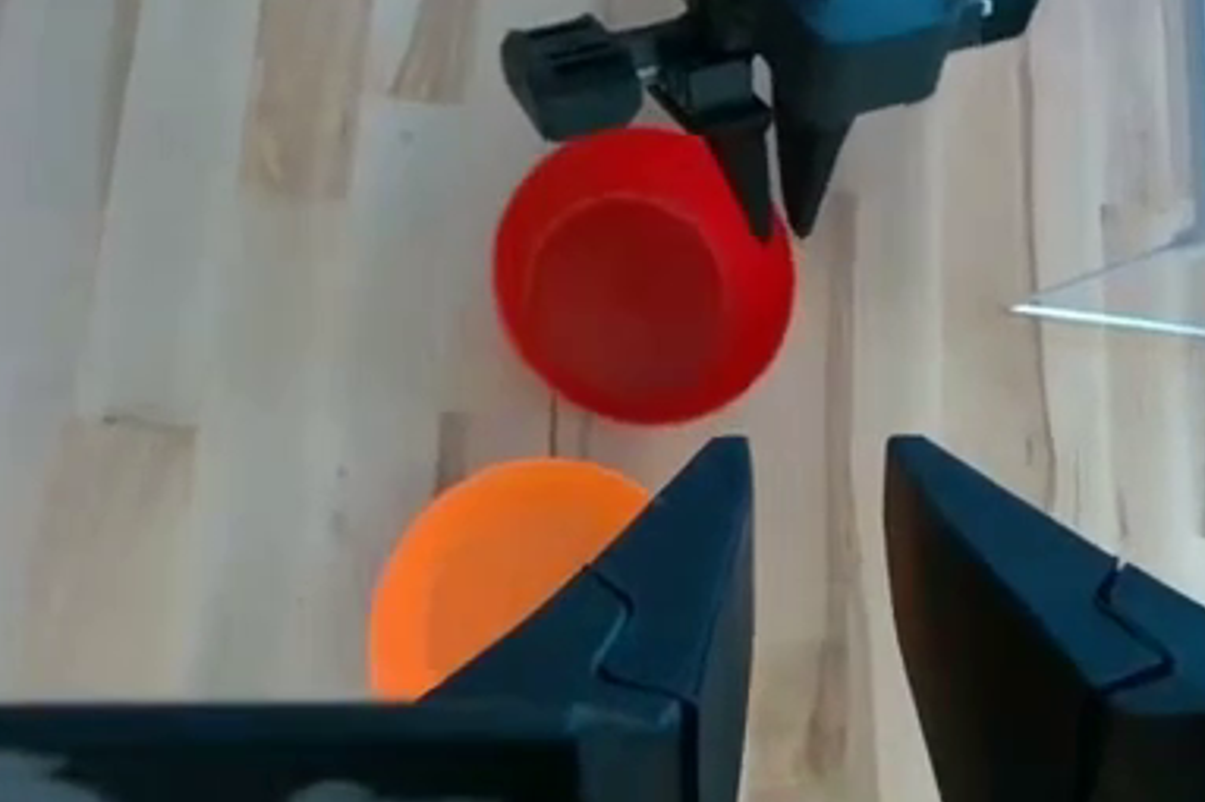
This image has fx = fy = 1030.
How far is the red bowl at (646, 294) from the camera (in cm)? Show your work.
Physical size ≈ 12.4 cm
Edge pixels: (536, 166), (740, 394)
Size in the image = √((740 - 536)² + (394 - 166)²) = 306 px
Distance = focal length × physical size / size in the image = 1030 × 12.4 / 306 = 41.7 cm
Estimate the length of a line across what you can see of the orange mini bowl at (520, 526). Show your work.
Physical size ≈ 9.9 cm
Edge pixels: (369, 657), (591, 462)
Size in the image = √((591 - 369)² + (657 - 462)²) = 295 px
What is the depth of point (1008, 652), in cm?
7.2
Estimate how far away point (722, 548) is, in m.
0.079
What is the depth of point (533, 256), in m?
0.424
